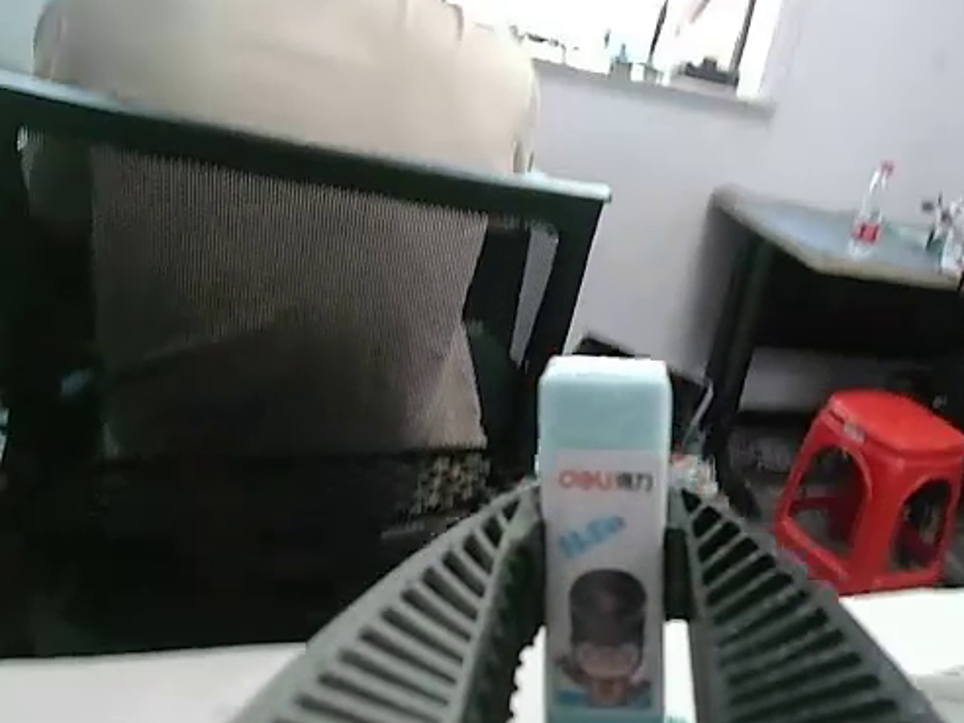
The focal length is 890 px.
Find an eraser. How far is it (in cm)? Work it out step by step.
Pixel: (604, 426)
Opposite edges: (545, 577), (663, 577)
Span in pixels = 663 - 545 = 118 px
Physical span ≈ 1.6 cm
Depth = focal length · physical span / span in pixels = 890 · 1.6 / 118 = 12.1 cm
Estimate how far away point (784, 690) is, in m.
0.09
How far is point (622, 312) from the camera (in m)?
2.65
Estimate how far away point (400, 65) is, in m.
0.75
